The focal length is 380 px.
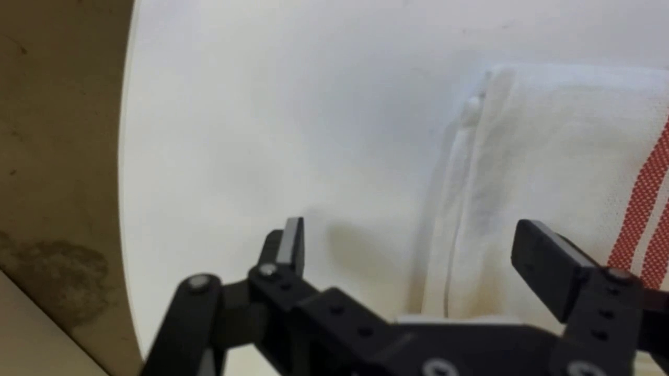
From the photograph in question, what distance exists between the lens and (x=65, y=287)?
1.210 m

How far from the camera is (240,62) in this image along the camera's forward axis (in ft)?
0.516

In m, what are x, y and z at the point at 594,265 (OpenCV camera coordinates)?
(0.083, 0.025, 0.124)

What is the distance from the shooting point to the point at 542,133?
15.9cm

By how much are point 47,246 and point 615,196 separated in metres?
1.408

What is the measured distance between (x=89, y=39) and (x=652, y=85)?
1087 mm

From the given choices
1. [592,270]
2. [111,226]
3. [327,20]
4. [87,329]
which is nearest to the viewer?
[592,270]

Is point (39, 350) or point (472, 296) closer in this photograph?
point (472, 296)

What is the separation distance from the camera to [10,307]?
1.181 metres

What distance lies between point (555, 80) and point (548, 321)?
0.121 m

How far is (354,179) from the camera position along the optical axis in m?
0.173

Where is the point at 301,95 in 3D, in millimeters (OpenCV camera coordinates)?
(-14, -39, 161)

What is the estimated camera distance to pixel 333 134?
16.6cm

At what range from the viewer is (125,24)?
2.932ft

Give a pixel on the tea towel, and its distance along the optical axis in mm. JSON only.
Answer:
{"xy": [564, 173], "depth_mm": 165}

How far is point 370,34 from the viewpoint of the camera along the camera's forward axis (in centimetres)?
15.1

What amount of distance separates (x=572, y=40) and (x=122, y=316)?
1.433m

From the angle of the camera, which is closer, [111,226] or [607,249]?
[607,249]
